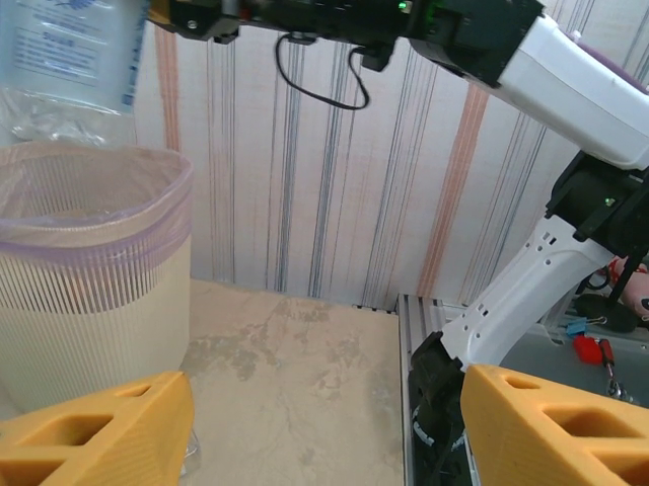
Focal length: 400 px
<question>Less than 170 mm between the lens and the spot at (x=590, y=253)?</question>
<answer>No</answer>
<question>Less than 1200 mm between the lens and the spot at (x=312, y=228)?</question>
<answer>Yes</answer>
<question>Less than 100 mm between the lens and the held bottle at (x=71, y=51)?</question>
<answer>No</answer>
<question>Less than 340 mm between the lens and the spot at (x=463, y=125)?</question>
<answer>No</answer>
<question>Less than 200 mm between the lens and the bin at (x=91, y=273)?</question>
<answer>No</answer>
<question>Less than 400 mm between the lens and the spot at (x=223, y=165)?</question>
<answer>No</answer>
